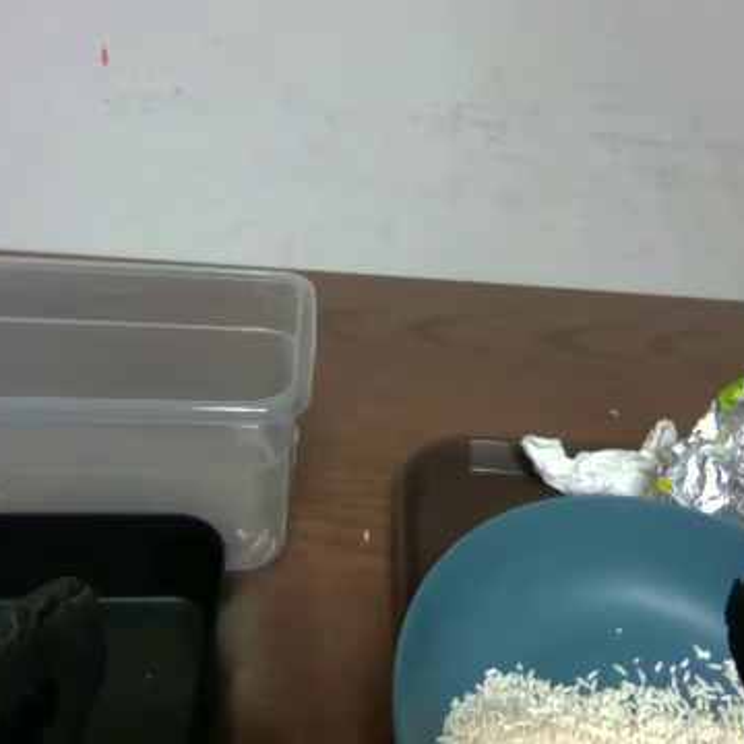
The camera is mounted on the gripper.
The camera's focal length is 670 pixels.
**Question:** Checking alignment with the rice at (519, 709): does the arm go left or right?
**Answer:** Right

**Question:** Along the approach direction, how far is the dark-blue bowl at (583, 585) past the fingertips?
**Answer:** Approx. 15.6 centimetres

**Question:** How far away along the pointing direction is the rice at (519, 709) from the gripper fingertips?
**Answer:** Approx. 10.1 centimetres

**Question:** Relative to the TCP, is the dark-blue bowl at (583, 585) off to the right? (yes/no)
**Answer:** Yes

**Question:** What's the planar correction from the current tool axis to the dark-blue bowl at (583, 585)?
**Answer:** 7.7 centimetres to the right, 14.4 centimetres down

